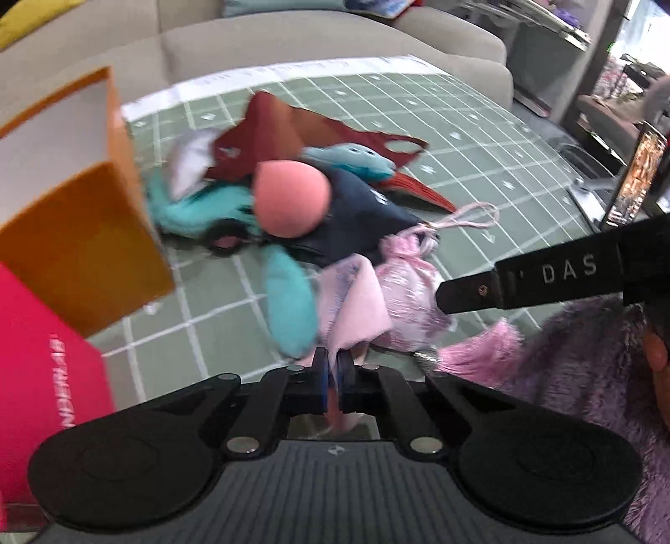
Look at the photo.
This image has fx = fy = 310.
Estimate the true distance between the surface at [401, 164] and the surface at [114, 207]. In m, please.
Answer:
0.259 m
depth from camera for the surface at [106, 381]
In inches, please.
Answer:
6.0 in
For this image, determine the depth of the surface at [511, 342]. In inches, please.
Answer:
7.5 in
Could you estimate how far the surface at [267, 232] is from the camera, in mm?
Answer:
203 mm
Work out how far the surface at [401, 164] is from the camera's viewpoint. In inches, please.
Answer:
11.7 in
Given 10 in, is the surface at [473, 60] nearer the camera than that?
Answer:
no
